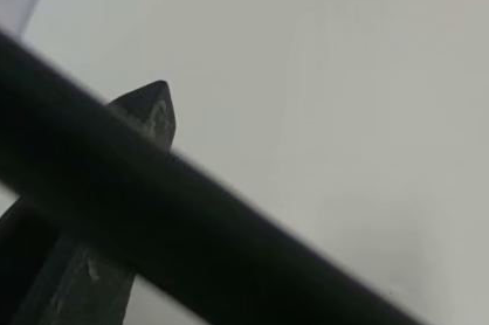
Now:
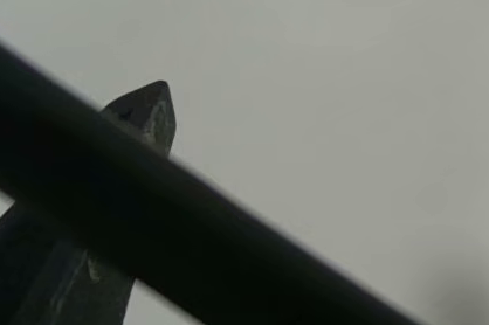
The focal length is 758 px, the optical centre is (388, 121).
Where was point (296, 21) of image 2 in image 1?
[410, 152]
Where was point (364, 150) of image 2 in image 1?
[471, 312]
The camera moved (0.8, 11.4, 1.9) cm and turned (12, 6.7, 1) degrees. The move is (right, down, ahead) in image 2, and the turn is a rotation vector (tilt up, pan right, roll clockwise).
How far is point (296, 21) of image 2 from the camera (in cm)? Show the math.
Match in image 1: (410, 152)
Lens distortion: small
Without the rotation = (410, 152) rotated by (-12, -6.7, -1) degrees = (322, 316)
Disparity in y = 316 - 21 = 295 px
Pixels from centre = 316 - 121 = 195 px
Depth = (focal length * move down - pixels from centre * move ahead) / disparity = (758 * 11.4 - 195 * 1.9) / 295 = (8641.2 - 370.5) / 295 = 8270.7 / 295 = 28.0 cm
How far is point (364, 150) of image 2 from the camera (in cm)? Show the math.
Match in image 1: (471, 312)
Lens distortion: small
Without the rotation = (471, 312) rotated by (-12, -6.7, -1) degrees = (390, 490)
Disparity in y = 490 - 150 = 340 px
Pixels from centre = 490 - 121 = 369 px
Depth = (focal length * move down - pixels from centre * move ahead) / disparity = (758 * 11.4 - 369 * 1.9) / 340 = (8641.2 - 701.1) / 340 = 7940.1 / 340 = 23.4 cm
